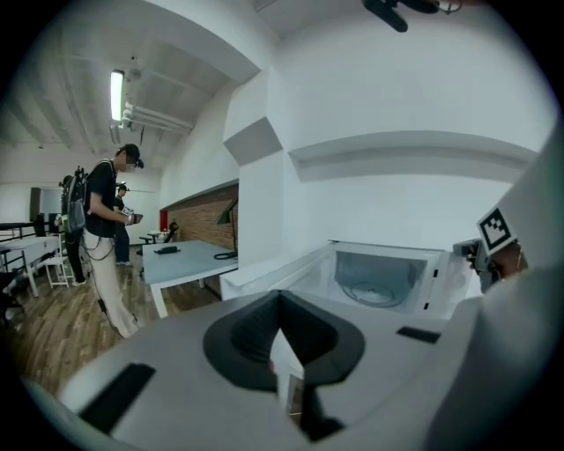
The camera sees the surface at (190, 218) at a depth of 197.1 centimetres.
Of the door at (310, 275) and the surface at (292, 237), the camera is farther from the surface at (292, 237).
Between the surface at (299, 160) and the surface at (204, 234), the one that comes first in depth is the surface at (299, 160).
Measured from the camera, the closer of the surface at (382, 286) and the surface at (225, 141) is the surface at (382, 286).
The surface at (211, 281) has a depth from the camera of 161.2 centimetres.
The vector from the surface at (225, 141) to the door at (310, 275) has a length of 94.6 centimetres.
Between the surface at (190, 218) and the surface at (292, 237), the distance is 199.7 centimetres.
Measured point to point, the surface at (204, 234) and the surface at (382, 286) are 190.6 centimetres apart.
